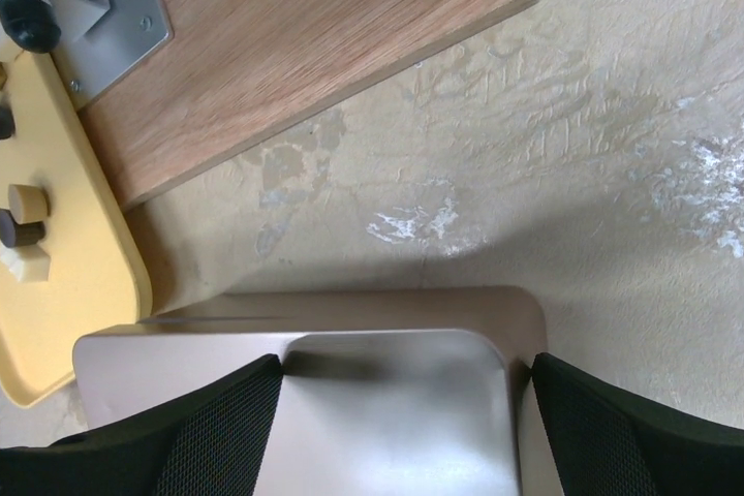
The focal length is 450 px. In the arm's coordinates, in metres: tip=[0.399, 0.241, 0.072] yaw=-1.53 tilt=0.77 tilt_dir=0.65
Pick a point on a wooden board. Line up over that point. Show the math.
Wooden board: pixel (261, 61)
Where the gripper would land: (406, 364)
Error right in the image ≈ -0.096 m
Error up in the image ≈ 0.117 m
Image right, in the arm's axes = (cos(yaw), sin(yaw)) = (cos(-1.53), sin(-1.53)) = (0.041, -0.999)
Image up, in the arm's axes = (-sin(yaw), cos(yaw)) = (0.999, 0.041)
Move = error right · image right + error up · image up = -0.096 · (0.041, -0.999) + 0.117 · (0.999, 0.041) = (0.113, 0.101) m
New position = tip + move = (0.399, 0.241) + (0.113, 0.101) = (0.512, 0.342) m
Length of the move = √(0.113² + 0.101²) = 0.152 m
Lined up before moving (within 0.02 m)? 0.152 ≥ 0.02, so no
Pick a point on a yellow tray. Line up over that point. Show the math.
Yellow tray: pixel (33, 315)
Where the gripper would land: (406, 364)
Error right in the image ≈ -0.338 m
Error up in the image ≈ -0.033 m (measured parallel to the ground, though from here the point appears above the landing spot)
Image right, in the arm's axes = (cos(yaw), sin(yaw)) = (cos(-1.53), sin(-1.53)) = (0.041, -0.999)
Image up, in the arm's axes = (-sin(yaw), cos(yaw)) = (0.999, 0.041)
Move = error right · image right + error up · image up = -0.338 · (0.041, -0.999) + (-0.033) · (0.999, 0.041) = (-0.047, 0.336) m
New position = tip + move = (0.399, 0.241) + (-0.047, 0.336) = (0.352, 0.577) m
Length of the move = √((-0.047)² + 0.336²) = 0.339 m
Lined up before moving (within 0.02 m)? 0.339 ≥ 0.02, so no
